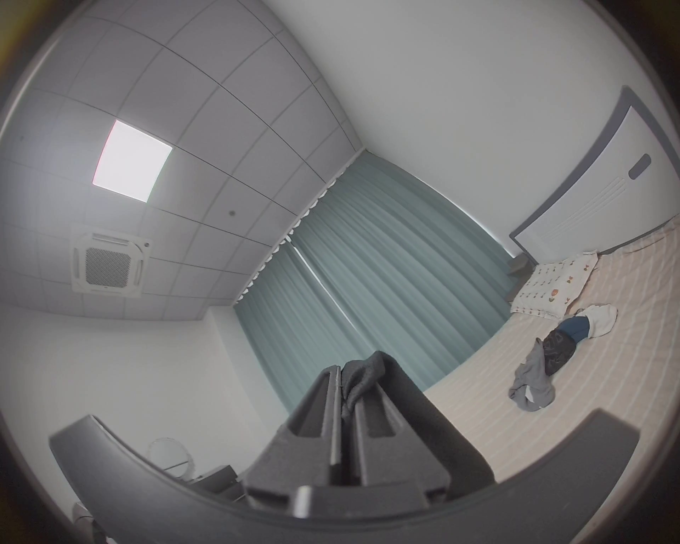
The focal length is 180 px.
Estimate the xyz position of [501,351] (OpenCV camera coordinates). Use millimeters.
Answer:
(1020, 500, 861)

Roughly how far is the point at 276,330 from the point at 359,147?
2.78 meters

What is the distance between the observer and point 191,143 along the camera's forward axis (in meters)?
1.06

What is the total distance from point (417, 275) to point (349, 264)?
2.519 ft

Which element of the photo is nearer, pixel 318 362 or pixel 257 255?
pixel 318 362

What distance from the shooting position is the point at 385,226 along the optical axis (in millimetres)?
1993

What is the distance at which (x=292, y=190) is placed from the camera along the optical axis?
6.986 feet

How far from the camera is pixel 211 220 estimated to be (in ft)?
5.62

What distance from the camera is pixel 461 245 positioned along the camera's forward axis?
161.9cm

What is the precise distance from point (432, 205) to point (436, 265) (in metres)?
0.65

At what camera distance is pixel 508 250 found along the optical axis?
53.83 inches

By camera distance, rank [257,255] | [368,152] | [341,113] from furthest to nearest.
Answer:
[257,255], [368,152], [341,113]

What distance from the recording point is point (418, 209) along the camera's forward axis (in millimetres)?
1855

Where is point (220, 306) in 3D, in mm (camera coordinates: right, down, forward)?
(-2015, 578, 2748)

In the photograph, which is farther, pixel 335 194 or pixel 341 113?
pixel 335 194

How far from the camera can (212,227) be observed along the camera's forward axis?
69.66 inches

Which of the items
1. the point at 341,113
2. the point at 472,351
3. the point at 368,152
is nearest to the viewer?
the point at 472,351

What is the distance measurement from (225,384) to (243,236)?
2.14 meters

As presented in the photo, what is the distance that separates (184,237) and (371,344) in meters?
2.35

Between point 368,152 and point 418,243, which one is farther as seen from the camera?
point 368,152

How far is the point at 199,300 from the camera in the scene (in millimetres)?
2381

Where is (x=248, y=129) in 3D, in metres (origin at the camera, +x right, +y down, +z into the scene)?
(-0.823, -1.284, 1.285)

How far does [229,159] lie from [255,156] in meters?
0.25
